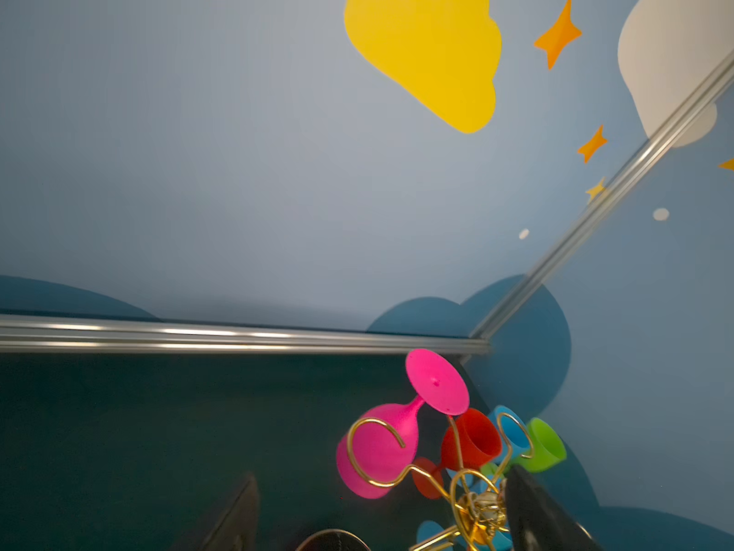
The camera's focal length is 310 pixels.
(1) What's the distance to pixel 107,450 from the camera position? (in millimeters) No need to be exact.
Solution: 370
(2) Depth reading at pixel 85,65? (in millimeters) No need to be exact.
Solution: 292
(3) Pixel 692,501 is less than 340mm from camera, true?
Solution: No
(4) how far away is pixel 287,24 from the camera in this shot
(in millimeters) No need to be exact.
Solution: 323
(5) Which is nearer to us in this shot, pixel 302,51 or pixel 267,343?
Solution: pixel 302,51
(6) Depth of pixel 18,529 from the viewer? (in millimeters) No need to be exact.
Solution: 293
